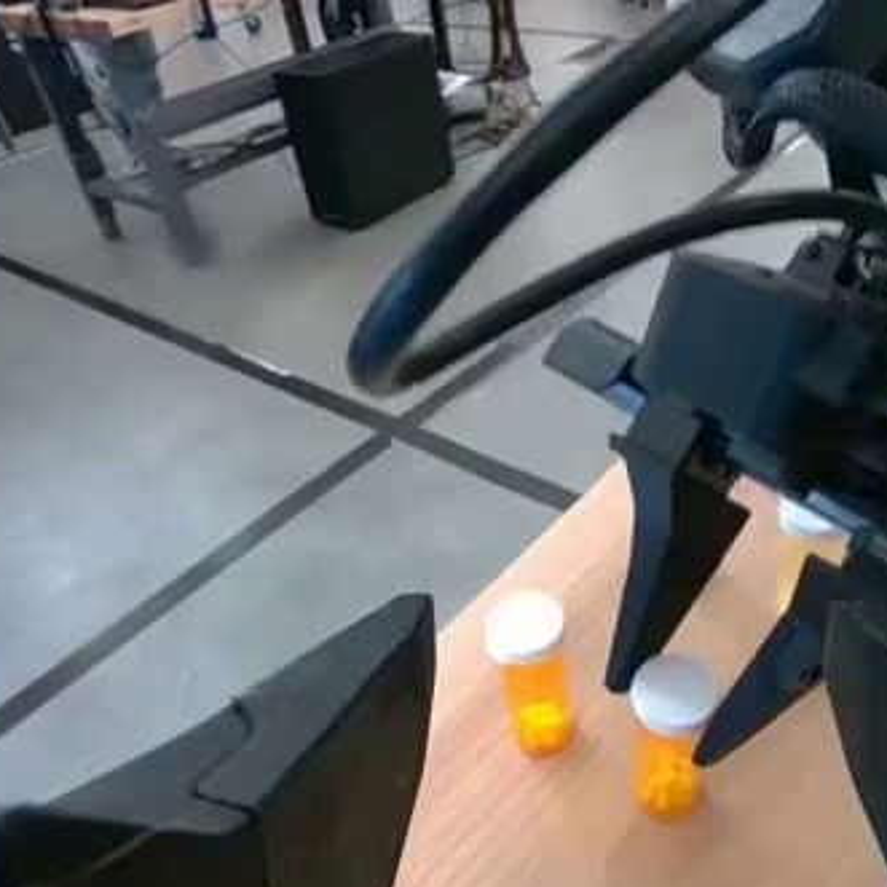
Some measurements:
**Question:** Moving a pointer rightward across the image, is the yellow bottle at 523,620 reached after the white cap at 673,695?
**Answer:** no

**Question:** Looking at the front of a transparency of this image, is the white cap at 673,695 on the left or right of the yellow bottle at 523,620?
**Answer:** right

